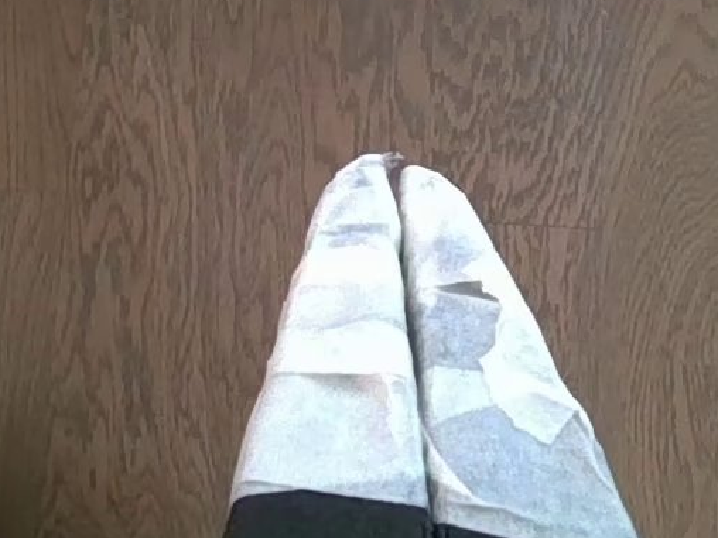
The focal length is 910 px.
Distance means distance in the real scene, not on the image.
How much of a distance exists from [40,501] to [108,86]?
11.64 inches

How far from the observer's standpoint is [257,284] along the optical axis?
650 mm

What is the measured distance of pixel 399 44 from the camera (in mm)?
670

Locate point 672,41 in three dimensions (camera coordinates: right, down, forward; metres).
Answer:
(0.235, -0.172, 0.692)

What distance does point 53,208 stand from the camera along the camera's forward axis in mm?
637

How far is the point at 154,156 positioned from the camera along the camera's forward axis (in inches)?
25.44

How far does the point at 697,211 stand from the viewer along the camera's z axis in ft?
2.263

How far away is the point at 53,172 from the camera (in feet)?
2.093

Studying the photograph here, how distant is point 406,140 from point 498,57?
0.093m

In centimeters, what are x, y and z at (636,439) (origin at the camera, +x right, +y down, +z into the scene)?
(20.1, 12.4, 67.7)

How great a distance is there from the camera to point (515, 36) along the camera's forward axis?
2.229 ft

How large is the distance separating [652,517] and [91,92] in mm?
508

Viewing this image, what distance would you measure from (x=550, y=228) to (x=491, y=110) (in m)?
0.097

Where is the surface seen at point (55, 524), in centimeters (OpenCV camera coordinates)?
(-21.1, 17.7, 62.4)

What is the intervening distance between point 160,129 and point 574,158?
30.5 centimetres

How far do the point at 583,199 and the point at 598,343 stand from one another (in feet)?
0.348

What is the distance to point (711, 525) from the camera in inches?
26.68

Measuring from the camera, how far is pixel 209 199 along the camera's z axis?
0.649 metres
